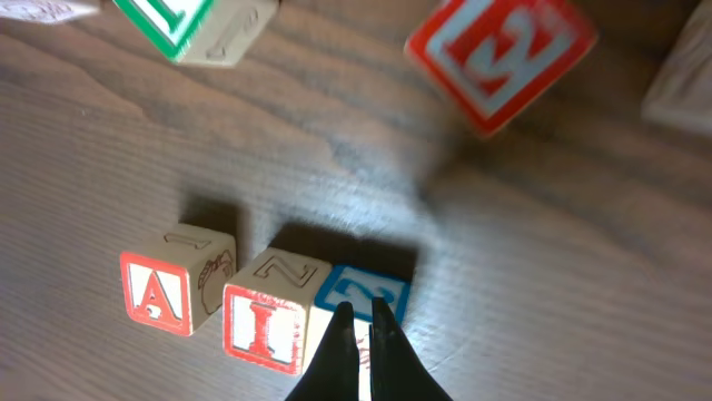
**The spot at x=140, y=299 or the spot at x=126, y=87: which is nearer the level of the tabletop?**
the spot at x=126, y=87

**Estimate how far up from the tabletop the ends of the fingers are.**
about 44 mm

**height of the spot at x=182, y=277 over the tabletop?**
about 30 mm

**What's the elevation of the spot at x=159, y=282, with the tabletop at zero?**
about 30 mm

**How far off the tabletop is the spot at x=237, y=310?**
about 30 mm

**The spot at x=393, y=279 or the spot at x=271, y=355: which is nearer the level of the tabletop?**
the spot at x=393, y=279

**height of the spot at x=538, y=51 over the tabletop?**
about 30 mm

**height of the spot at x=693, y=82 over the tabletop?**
about 18 mm

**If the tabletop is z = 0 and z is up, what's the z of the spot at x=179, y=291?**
about 30 mm

